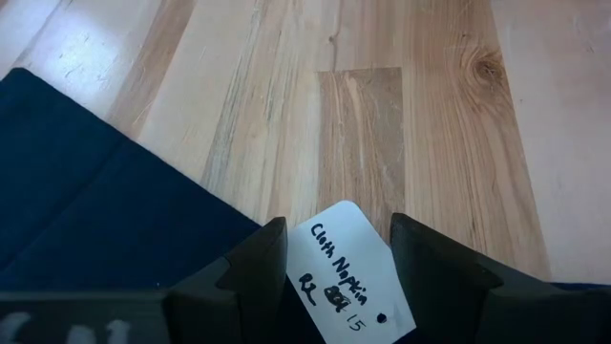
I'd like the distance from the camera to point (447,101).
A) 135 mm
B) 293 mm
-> A
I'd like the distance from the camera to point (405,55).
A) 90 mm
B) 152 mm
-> B
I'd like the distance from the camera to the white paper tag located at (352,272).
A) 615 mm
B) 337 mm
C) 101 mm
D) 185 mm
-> C
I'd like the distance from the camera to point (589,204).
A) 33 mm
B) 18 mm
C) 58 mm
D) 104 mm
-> D
